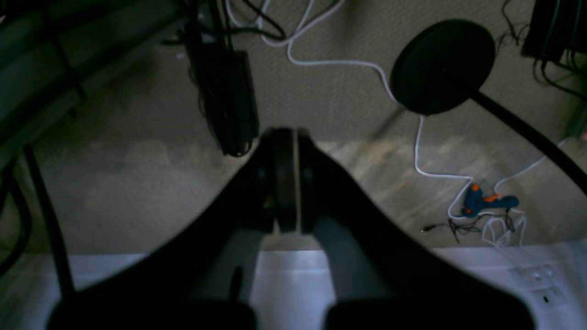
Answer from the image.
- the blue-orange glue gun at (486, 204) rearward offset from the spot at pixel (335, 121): 23.6 cm
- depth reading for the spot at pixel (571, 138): 74.2 cm
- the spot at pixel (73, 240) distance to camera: 92.5 cm
